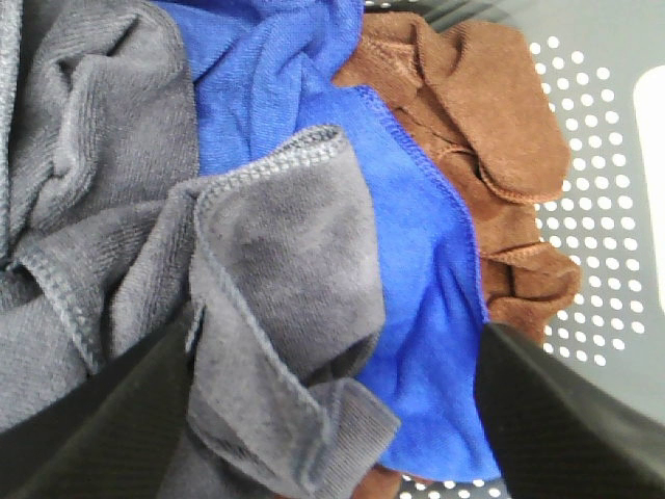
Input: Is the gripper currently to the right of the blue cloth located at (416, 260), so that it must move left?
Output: No
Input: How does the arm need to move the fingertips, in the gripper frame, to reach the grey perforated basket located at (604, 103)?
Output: 131 millimetres to the right, 40 millimetres up, 144 millimetres forward
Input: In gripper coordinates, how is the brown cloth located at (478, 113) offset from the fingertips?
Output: 75 millimetres to the right, 35 millimetres up, 152 millimetres forward
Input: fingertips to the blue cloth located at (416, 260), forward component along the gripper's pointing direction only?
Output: Approx. 138 millimetres
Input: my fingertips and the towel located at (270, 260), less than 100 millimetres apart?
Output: Yes
